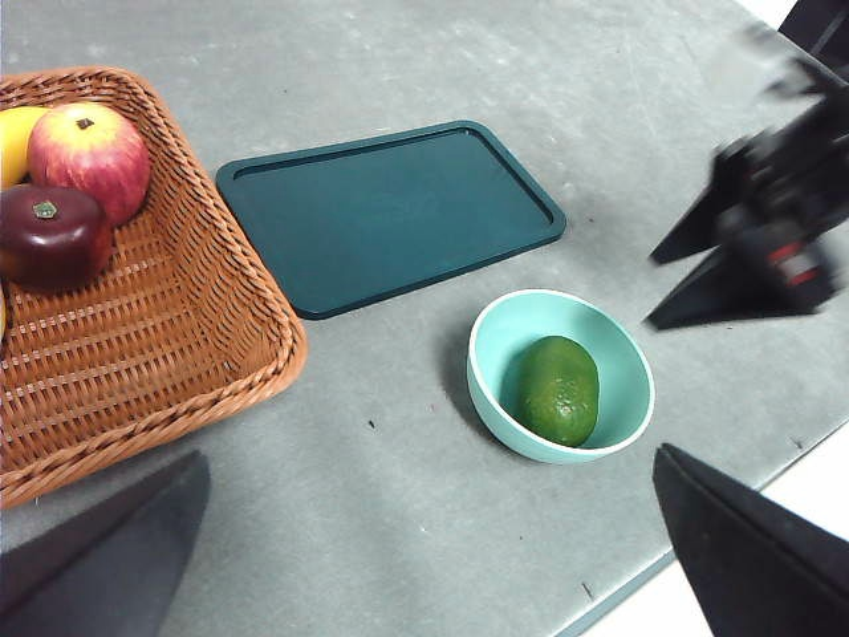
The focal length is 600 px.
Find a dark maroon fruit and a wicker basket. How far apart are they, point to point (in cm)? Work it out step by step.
Dark maroon fruit: pixel (52, 232), depth ≈ 32.9 cm
Wicker basket: pixel (161, 345), depth ≈ 36.6 cm
Offset across the image ≈ 7.6 cm
Depth offset = 36.6 - 32.9 = 3.7 cm
Distance = sqrt(offset across the image^2 + depth offset^2) = sqrt(7.6^2 + 3.7^2) = 8.5 cm
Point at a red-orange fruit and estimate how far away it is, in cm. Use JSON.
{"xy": [88, 158], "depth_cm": 36.0}
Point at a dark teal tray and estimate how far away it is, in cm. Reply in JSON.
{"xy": [386, 214], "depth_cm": 49.2}
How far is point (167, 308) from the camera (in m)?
0.382
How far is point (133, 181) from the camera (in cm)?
38.3
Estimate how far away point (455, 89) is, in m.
0.633
